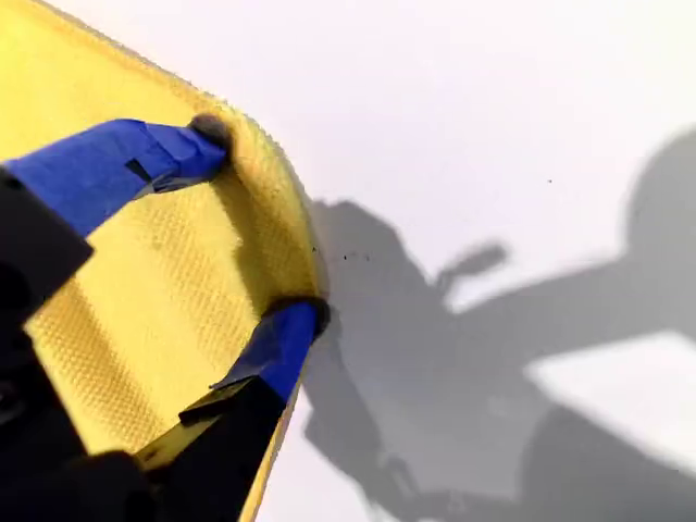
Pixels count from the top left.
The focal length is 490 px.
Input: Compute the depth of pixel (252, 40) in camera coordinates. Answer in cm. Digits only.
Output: 13.5
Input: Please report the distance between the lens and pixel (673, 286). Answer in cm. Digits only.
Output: 11.3
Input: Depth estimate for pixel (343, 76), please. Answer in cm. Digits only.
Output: 12.9
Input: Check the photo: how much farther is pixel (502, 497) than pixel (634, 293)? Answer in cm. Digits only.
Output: 2.8
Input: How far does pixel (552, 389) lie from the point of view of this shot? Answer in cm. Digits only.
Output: 13.0
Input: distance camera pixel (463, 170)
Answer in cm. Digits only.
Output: 12.4
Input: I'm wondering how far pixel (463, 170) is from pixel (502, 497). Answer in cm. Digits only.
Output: 9.5
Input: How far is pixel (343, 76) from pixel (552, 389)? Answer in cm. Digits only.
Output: 9.9
